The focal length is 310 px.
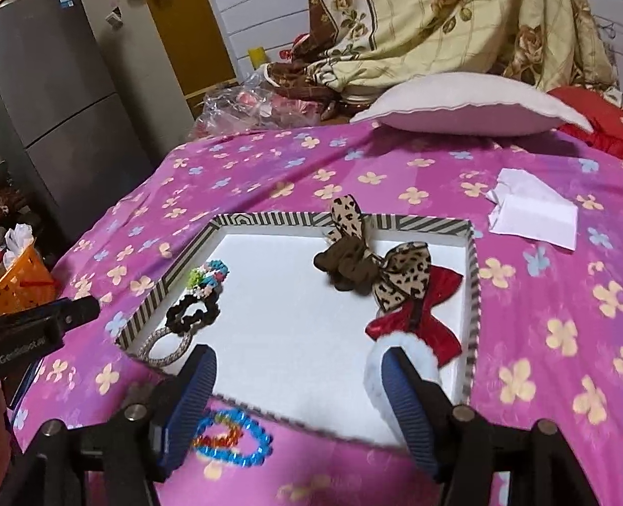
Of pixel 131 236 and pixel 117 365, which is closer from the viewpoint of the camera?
pixel 117 365

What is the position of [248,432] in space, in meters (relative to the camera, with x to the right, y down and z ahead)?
(-0.049, 0.143, 0.213)

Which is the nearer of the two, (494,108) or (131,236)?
(494,108)

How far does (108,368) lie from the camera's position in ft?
0.96

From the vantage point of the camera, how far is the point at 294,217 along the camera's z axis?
14.73 inches

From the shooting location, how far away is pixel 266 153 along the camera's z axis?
0.66m

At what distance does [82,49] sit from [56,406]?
1475 mm

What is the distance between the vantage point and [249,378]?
25.3 cm

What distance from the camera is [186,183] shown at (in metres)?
0.66

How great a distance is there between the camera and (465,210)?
14.17 inches

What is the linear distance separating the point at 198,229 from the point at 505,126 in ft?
1.77

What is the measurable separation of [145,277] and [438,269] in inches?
15.31

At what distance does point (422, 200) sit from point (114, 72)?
1871mm

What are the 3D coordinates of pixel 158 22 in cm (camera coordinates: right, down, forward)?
(-70.4, -112.1, 102.9)

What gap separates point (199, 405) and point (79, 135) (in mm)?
1428

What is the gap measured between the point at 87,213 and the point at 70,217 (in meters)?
0.09

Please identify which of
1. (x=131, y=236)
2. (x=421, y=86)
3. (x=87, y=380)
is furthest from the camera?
(x=131, y=236)

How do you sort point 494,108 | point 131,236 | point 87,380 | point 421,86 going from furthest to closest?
point 131,236, point 421,86, point 494,108, point 87,380

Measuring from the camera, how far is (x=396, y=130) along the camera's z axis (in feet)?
1.90

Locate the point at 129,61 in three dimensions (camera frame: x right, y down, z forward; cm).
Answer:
(-99.2, -109.2, 125.4)

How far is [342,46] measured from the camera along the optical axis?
2.773 ft

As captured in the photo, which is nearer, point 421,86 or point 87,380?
point 87,380

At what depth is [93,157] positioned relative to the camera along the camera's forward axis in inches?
42.32
